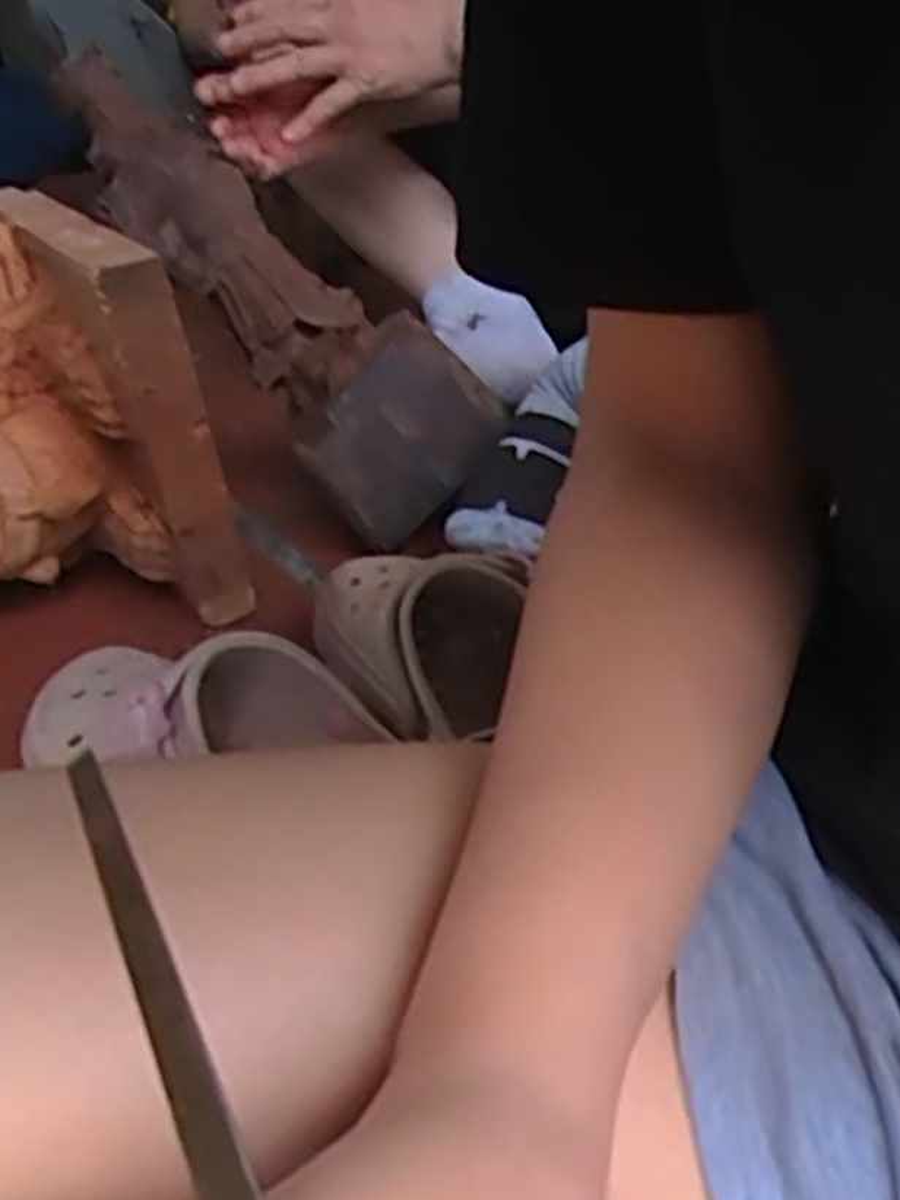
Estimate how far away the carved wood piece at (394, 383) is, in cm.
75.7
